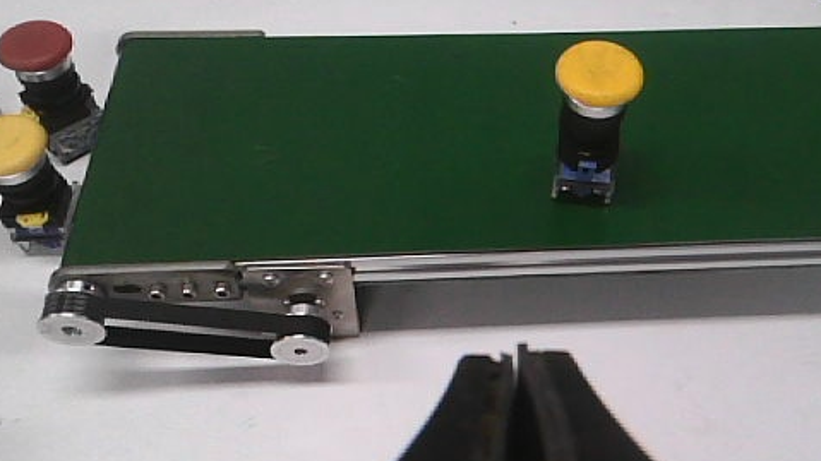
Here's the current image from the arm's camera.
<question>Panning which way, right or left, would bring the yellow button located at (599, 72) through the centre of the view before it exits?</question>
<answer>right</answer>
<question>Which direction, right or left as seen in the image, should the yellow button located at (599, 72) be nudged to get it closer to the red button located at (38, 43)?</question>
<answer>left</answer>
